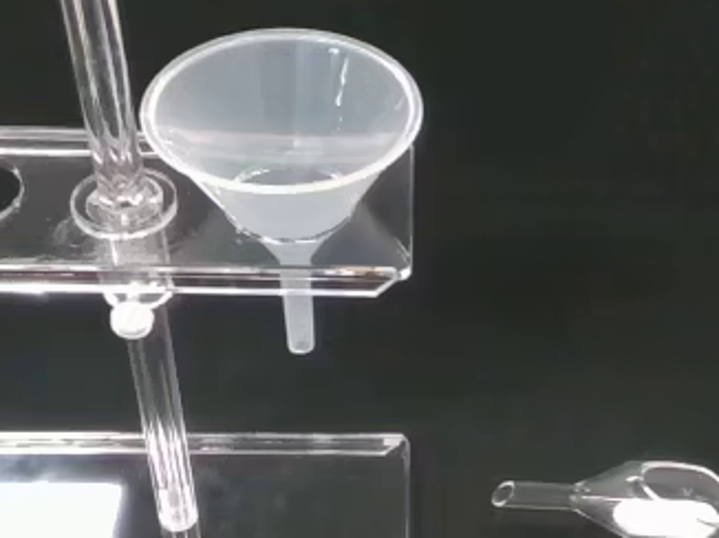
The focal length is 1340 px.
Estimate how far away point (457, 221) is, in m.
0.745
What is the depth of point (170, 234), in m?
0.452
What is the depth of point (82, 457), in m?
0.609
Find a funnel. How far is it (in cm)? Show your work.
Pixel: (283, 122)
Edge pixels: (228, 214), (415, 85)
Size in pixels = sqrt((415 - 228)^2 + (214 - 85)^2) = 227 px
Physical size: about 7.5 cm
Distance from the camera = focal length * physical size / size in pixels = 1340 * 7.5 / 227 = 44.3 cm
